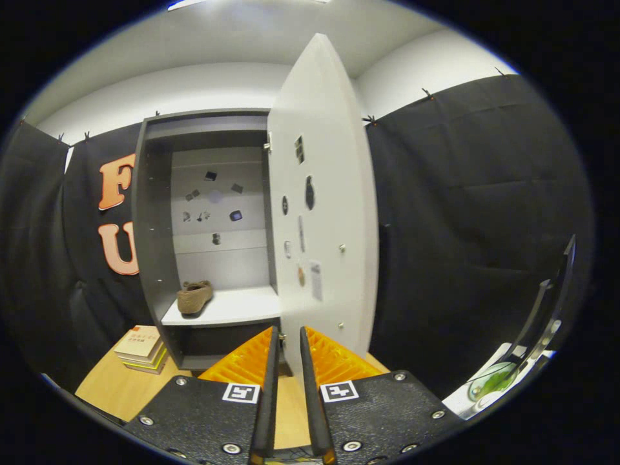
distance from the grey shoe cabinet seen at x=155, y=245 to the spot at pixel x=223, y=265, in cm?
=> roughly 27.5 centimeters
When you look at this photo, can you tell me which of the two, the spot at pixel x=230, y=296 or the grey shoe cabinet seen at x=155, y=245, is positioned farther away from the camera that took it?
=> The spot at pixel x=230, y=296 is further.
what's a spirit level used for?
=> it's used to check whether a surface is perfectly horizontal or vertical.
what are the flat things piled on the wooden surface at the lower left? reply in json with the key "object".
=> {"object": "stack of books"}
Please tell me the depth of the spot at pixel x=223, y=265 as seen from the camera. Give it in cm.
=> About 69.0 centimeters from the camera.
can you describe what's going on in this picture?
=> a gripper with two orange-lined fingers is pointing at an open cabinet with a brown shoe on its shelf. the cabinet door is swung open to the right and has several small stickers on it. black cloth hangs on the walls around it, with big orange letters on the left side.
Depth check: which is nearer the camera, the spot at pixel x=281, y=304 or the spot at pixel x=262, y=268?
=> Pretty sure it's the spot at pixel x=281, y=304.
